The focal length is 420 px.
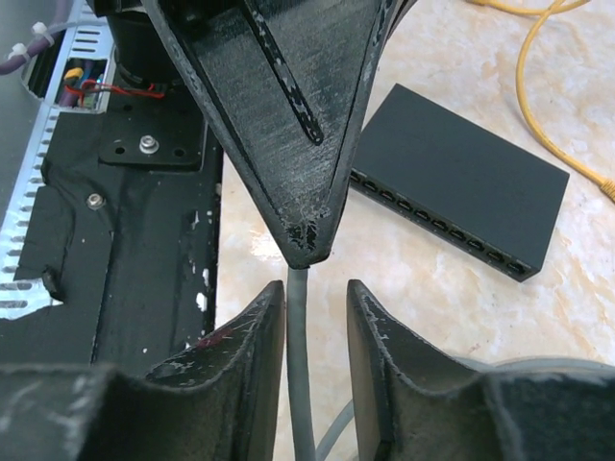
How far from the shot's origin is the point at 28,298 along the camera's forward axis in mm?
248

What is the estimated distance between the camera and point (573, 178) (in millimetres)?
351

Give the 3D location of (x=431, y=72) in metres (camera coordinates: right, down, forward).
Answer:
(0.119, -0.151, 0.391)

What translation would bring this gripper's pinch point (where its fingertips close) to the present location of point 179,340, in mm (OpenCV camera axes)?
(-80, 44, 103)

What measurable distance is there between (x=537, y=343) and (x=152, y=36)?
0.337m

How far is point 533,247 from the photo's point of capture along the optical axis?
28.3 centimetres

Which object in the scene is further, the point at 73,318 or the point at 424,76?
the point at 424,76

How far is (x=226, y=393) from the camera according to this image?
6.1 centimetres

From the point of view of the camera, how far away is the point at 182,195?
0.297 meters

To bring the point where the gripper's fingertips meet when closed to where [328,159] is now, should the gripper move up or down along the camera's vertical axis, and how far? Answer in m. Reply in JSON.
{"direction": "up", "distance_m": 0.041}

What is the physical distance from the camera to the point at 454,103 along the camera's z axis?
37.6 centimetres

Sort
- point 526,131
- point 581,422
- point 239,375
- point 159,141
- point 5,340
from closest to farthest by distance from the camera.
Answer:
point 581,422 < point 239,375 < point 5,340 < point 159,141 < point 526,131

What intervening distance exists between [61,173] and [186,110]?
0.319 feet

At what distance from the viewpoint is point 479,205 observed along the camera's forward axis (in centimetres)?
29.6

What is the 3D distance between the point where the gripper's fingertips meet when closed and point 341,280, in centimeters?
13.6

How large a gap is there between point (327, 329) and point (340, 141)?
17.6 cm

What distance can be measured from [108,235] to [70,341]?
0.223 feet

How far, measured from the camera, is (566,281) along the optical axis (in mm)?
302

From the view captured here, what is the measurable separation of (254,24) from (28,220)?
0.235 meters

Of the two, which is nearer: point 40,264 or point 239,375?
point 239,375

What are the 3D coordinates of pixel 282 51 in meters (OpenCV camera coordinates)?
(-0.007, -0.048, 0.111)

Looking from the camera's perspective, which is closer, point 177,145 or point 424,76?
point 177,145

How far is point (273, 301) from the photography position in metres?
0.122

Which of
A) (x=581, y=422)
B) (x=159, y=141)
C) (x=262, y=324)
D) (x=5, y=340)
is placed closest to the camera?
(x=581, y=422)

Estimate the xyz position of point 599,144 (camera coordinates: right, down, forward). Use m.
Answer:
(0.275, -0.081, 0.375)

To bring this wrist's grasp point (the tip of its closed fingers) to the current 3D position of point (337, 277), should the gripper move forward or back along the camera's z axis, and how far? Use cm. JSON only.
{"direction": "forward", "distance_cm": 13.5}

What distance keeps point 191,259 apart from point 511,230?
0.222 metres
